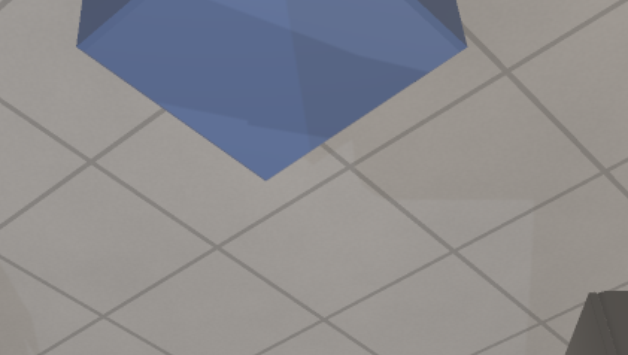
Operator: Let me know the depth of the spot at pixel (254, 257). (Unit: centimeters)
Robot: Approx. 23.4 cm
Operator: Which is at a greater distance from the camera, the spot at pixel (563, 258) or the spot at pixel (484, 8)?
Robot: The spot at pixel (563, 258)
Operator: Quick one: depth of the spot at pixel (27, 158) in centimeters?
Robot: Approx. 20.8 cm
Operator: Along the viewing direction, how far away is the spot at pixel (36, 29) in centimeters?
Robot: Approx. 18.6 cm
